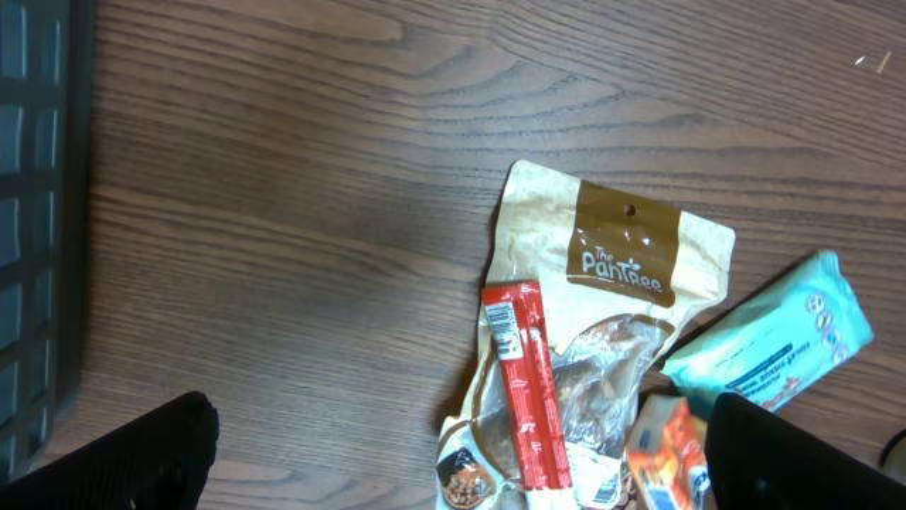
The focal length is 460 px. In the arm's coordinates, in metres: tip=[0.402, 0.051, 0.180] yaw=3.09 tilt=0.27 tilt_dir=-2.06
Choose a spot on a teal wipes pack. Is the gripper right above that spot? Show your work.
Teal wipes pack: pixel (797, 330)
Going straight down, the gripper lands at: (417, 247)
Error right in the image: about 0.243 m
Error up in the image: about -0.054 m
Image right, in the arm's axes = (cos(yaw), sin(yaw)) = (cos(3.09), sin(3.09)) = (-0.999, 0.052)
Image up, in the arm's axes = (-sin(yaw), cos(yaw)) = (-0.052, -0.999)
Move = error right * image right + error up * image up = 0.243 * (-0.999, 0.052) + (-0.054) * (-0.052, -0.999) = (-0.240, 0.067) m
Goal = tip + move = (0.402, 0.051) + (-0.240, 0.067) = (0.162, 0.118) m
Distance to move = sqrt((-0.240)^2 + 0.067^2) = 0.249 m
Lined up (within 0.02 m)? 0.249 >= 0.02, so no
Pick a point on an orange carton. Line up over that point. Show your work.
Orange carton: pixel (666, 451)
Going straight down, the gripper lands at: (417, 247)
Error right in the image: about 0.159 m
Error up in the image: about -0.132 m
Image right, in the arm's axes = (cos(yaw), sin(yaw)) = (cos(3.09), sin(3.09)) = (-0.999, 0.052)
Image up, in the arm's axes = (-sin(yaw), cos(yaw)) = (-0.052, -0.999)
Move = error right * image right + error up * image up = 0.159 * (-0.999, 0.052) + (-0.132) * (-0.052, -0.999) = (-0.152, 0.140) m
Goal = tip + move = (0.402, 0.051) + (-0.152, 0.140) = (0.250, 0.191) m
Distance to move = sqrt((-0.152)^2 + 0.140^2) = 0.207 m
Lined up before the move (within 0.02 m)? 0.207 >= 0.02, so no
